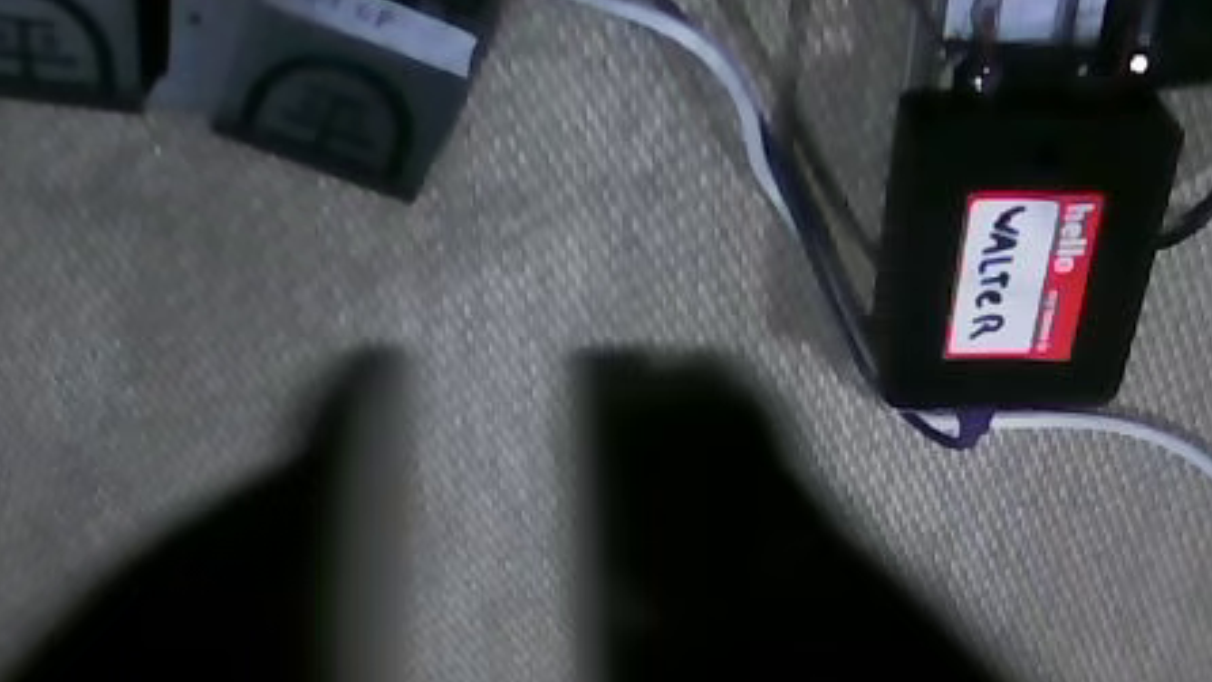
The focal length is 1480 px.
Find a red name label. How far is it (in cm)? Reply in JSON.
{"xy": [1031, 273], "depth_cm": 55.7}
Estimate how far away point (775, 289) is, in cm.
63.0
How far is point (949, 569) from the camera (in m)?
0.78
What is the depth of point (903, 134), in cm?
53.5
